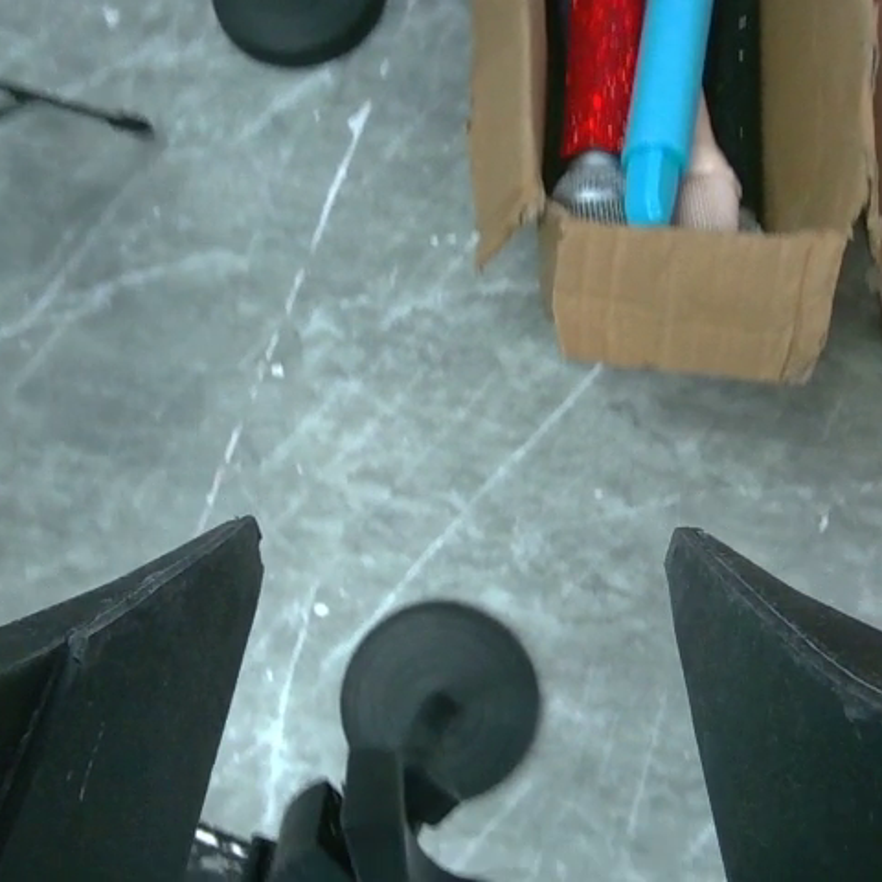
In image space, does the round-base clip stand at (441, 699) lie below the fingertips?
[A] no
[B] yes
B
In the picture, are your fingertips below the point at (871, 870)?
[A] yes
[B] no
B
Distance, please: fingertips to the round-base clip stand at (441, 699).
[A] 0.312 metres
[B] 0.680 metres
A
